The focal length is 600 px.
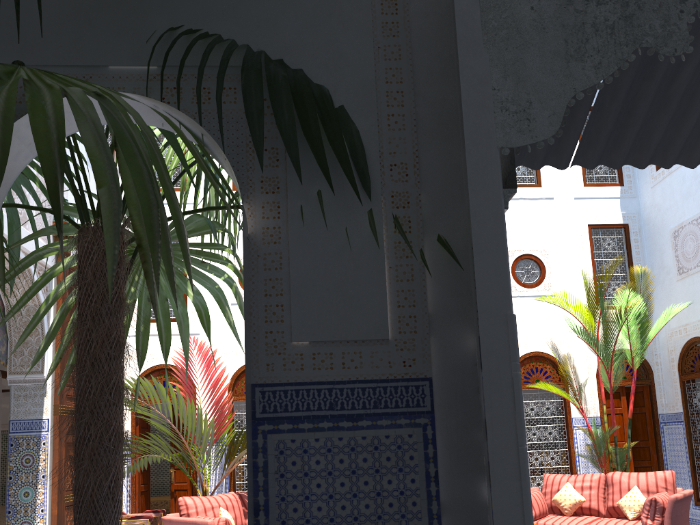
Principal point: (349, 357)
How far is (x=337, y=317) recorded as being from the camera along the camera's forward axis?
5.17 ft

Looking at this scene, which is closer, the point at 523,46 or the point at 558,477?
the point at 523,46

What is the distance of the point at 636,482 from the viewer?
491 centimetres

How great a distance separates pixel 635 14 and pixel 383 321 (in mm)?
961

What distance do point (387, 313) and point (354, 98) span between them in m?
0.62

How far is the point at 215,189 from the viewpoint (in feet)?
4.95

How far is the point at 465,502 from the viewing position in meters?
1.55

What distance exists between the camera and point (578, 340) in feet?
21.2

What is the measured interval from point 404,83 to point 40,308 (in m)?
1.83

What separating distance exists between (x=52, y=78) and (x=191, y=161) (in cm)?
213

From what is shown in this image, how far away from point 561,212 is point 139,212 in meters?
6.18

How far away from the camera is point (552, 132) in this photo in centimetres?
139

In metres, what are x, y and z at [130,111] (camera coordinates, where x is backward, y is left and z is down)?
(-1.42, 0.52, -0.58)

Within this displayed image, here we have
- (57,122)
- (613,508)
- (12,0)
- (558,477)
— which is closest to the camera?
(57,122)

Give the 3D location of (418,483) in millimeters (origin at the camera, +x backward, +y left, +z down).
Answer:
(-1536, -176, 325)

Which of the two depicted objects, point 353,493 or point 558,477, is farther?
point 558,477

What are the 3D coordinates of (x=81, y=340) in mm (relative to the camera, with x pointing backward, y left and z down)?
(-1904, 855, -54)

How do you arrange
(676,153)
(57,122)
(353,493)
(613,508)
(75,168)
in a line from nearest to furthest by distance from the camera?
(57,122)
(353,493)
(75,168)
(676,153)
(613,508)

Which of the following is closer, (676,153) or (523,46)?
(523,46)

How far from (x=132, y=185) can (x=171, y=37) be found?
61 cm

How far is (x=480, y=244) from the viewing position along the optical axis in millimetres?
1342

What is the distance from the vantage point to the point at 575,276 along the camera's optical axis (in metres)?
6.57

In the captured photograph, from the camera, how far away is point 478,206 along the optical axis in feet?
4.44
